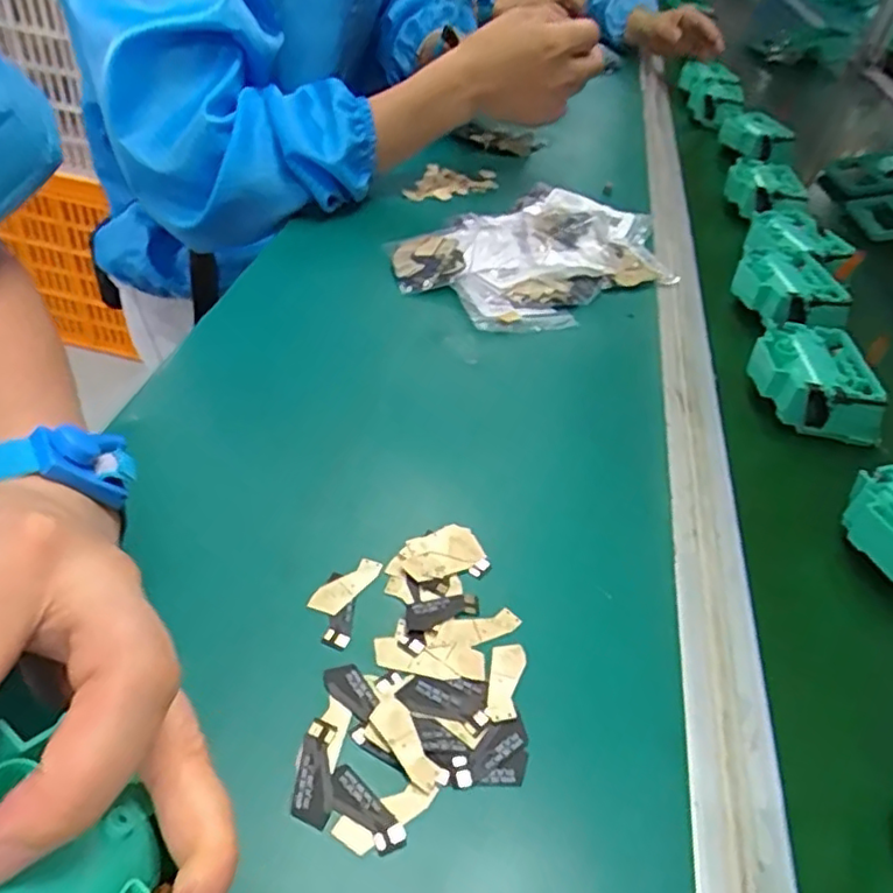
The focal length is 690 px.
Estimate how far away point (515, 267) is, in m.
0.554
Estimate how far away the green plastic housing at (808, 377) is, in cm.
44.9
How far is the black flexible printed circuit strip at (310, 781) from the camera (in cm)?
25.4
